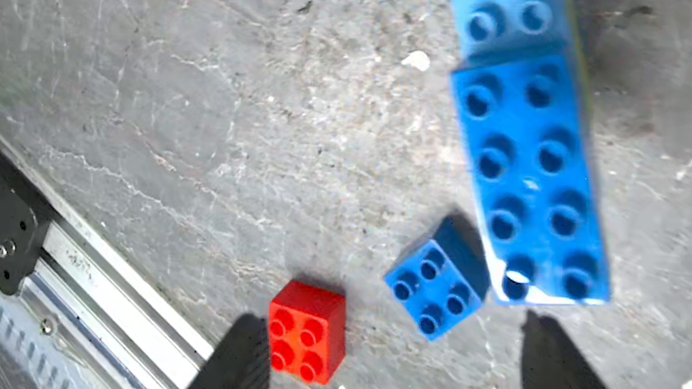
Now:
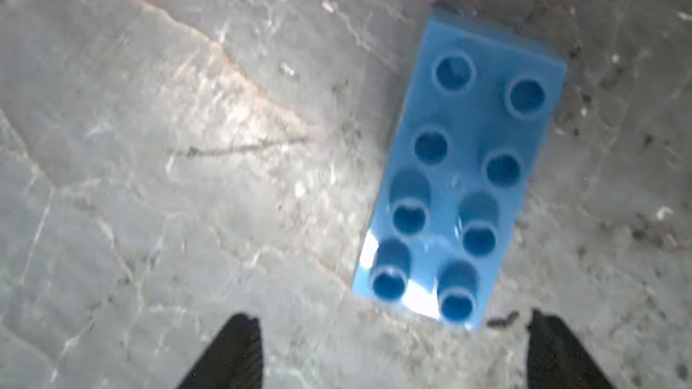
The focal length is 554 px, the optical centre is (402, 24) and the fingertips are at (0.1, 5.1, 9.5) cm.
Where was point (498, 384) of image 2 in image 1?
[312, 51]
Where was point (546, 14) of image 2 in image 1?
out of view
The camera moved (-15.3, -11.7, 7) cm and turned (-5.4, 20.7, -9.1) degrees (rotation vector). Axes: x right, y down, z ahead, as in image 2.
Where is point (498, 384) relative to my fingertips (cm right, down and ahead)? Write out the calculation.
Match in image 1: (312, 51)
Lens distortion: small
Corrected for the turn = (312, 51) rotated by (5.4, -20.7, 9.1) degrees = (84, -36)
Parallax in y = -36 - 384 = -420 px
Pixels from centre = -36 - 24 = -60 px
Depth = (focal length * move down - pixels from centre * move ahead) / parallax = (554 * (-11.7) - (-60) * 7) / (-420) = (-6481.8 - (-420)) / (-420) = -6061.8 / (-420) = 14.4 cm
Right of the camera ~ 2.5 cm
Down from the camera ~ 8.8 cm
Offset = (right, down, depth) - fingertips = (2.5, 8.8, 14.4) - (0.1, 5.1, 9.5) = (2.4, 3.7, 4.9) cm
Would closing now pinch that exact spot? no
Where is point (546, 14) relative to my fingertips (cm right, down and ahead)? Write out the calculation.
Match in image 1: out of view, so can't triangulate
Depth ~ 13.3 cm
Right of the camera = (x - centre x) * depth / focal length = (546 - 402) * 13.3 / 554 = 3.5 cm
Down from the camera = (y - centre y) * depth / focal length = (14 - 24) * 13.3 / 554 = -0.2 cm
Offset = (right, down, depth) - fingertips = (3.5, -0.2, 13.3) - (0.1, 5.1, 9.5) = (3.4, -5.3, 3.8) cm
Would closing now pinch that exact spot? no
